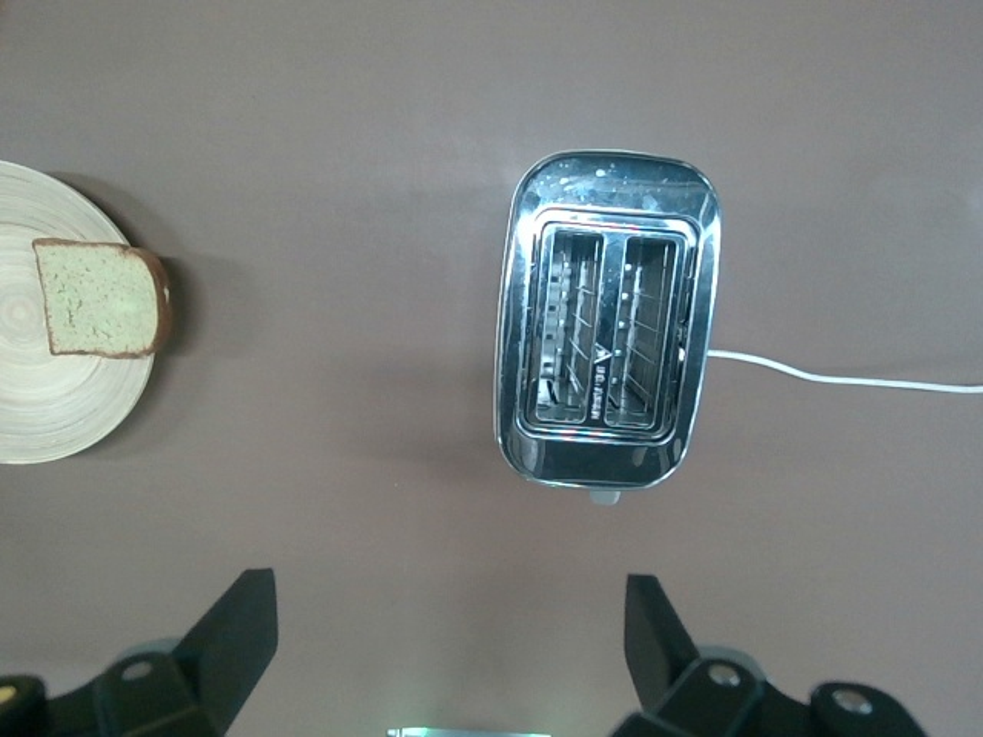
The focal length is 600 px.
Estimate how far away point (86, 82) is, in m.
0.583
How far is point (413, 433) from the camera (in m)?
0.641
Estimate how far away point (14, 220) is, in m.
0.592
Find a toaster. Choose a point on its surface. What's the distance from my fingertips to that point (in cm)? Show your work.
Where the fingertips would meet: at (456, 587), depth ≈ 16.4 cm
Toaster: at (607, 360), depth ≈ 44.2 cm
Forward = object depth - fingertip depth = 44.2 - 16.4 = 27.8 cm
Right of the fingertips ≈ 9.4 cm
Down from the fingertips ≈ -6.8 cm
Distance = sqrt(forward^2 + right^2 + down^2) = sqrt(27.8^2 + 9.4^2 + (-6.8)^2) = 30.1 cm
